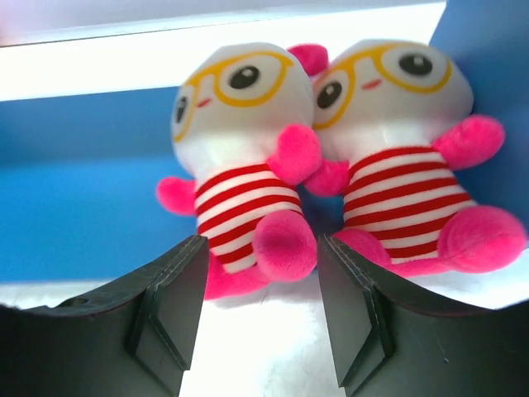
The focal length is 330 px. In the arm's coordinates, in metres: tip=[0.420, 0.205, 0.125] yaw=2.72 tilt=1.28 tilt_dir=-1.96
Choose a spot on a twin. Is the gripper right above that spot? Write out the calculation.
Twin: at (374, 127)
Going straight down, the gripper lands at: (262, 253)
Gap right in the image ~ 0.074 m
Gap up in the image ~ 0.087 m
Image right, in the arm's axes = (cos(yaw), sin(yaw)) = (cos(2.72), sin(2.72)) = (-0.912, 0.409)
Image up, in the arm's axes = (-sin(yaw), cos(yaw)) = (-0.409, -0.912)
Move = gap right * image right + gap up * image up = 0.074 * (-0.912, 0.409) + 0.087 * (-0.409, -0.912) = (-0.103, -0.049) m
Target = tip + move = (0.420, 0.205) + (-0.103, -0.049) = (0.317, 0.156) m
Length of the move = sqrt((-0.103)**2 + (-0.049)**2) = 0.114 m
Lined up (within 0.02 m)? 0.114 >= 0.02, so no
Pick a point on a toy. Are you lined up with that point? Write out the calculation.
Toy: at (395, 128)
Going straight down, the gripper lands at: (262, 253)
Gap right in the image ~ 0.087 m
Gap up in the image ~ 0.085 m
Image right, in the arm's axes = (cos(yaw), sin(yaw)) = (cos(2.72), sin(2.72)) = (-0.912, 0.409)
Image up, in the arm's axes = (-sin(yaw), cos(yaw)) = (-0.409, -0.912)
Move = gap right * image right + gap up * image up = 0.087 * (-0.912, 0.409) + 0.085 * (-0.409, -0.912) = (-0.114, -0.042) m
Target = tip + move = (0.420, 0.205) + (-0.114, -0.042) = (0.306, 0.163) m
Length of the move = sqrt((-0.114)**2 + (-0.042)**2) = 0.121 m
Lined up (within 0.02 m)? 0.121 >= 0.02, so no
